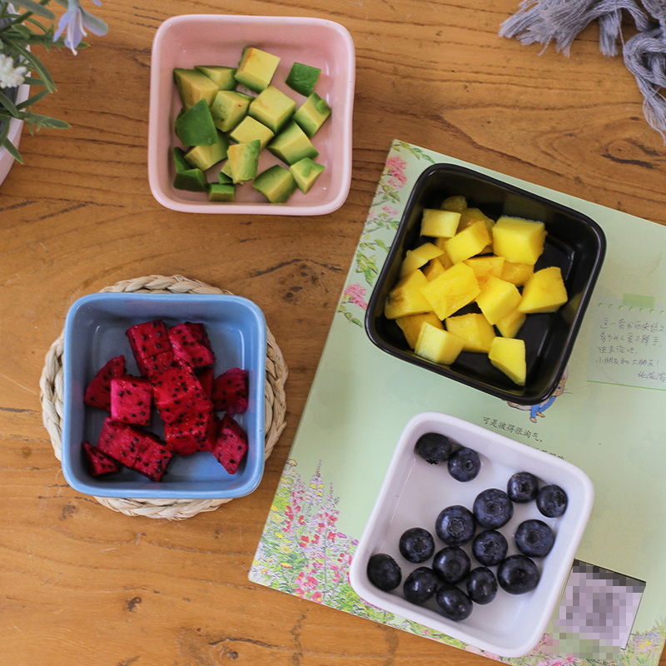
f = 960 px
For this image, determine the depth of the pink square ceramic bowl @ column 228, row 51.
44.6 cm

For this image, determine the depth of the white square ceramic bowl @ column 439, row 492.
43.8 cm

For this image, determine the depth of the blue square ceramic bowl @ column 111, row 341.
43.7 cm

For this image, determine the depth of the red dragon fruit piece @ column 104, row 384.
42.3 cm

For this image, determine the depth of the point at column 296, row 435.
44.3 cm

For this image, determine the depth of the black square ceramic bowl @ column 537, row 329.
44.3 cm

